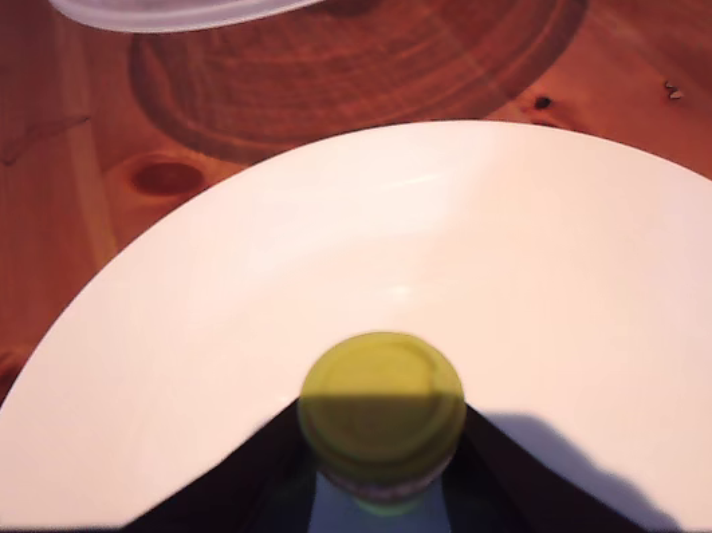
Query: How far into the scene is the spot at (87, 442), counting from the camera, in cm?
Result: 14.9 cm
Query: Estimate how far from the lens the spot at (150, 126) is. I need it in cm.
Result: 23.4 cm
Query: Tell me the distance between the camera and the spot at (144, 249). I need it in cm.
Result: 17.4 cm
